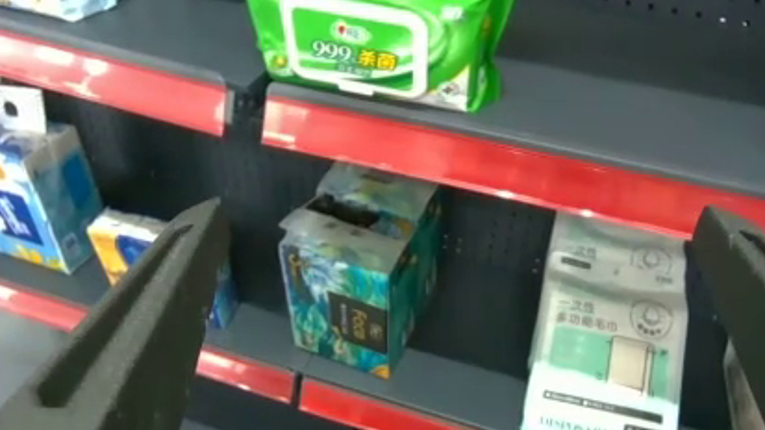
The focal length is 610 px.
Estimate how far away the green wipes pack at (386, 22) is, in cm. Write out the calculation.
Actual span ≈ 18.6 cm
Edge pixels: (250, 8), (499, 35)
Span in the image = √((499 − 250)² + (35 − 8)²) = 250 px
Depth = focal length × actual span / span in the image = 610 × 18.6 / 250 = 45.4 cm
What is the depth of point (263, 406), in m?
1.06
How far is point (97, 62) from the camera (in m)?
0.50
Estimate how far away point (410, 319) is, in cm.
75.3
